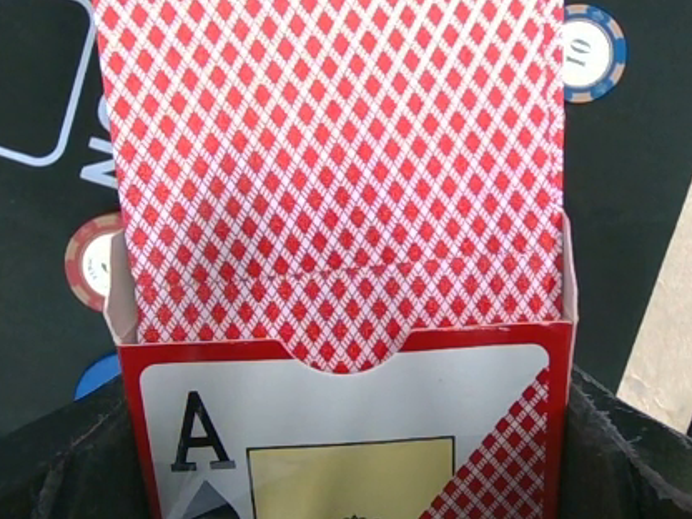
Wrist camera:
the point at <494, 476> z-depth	108 mm
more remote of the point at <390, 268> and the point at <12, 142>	the point at <12, 142>
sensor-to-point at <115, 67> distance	101 mm
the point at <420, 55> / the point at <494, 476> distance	64 mm
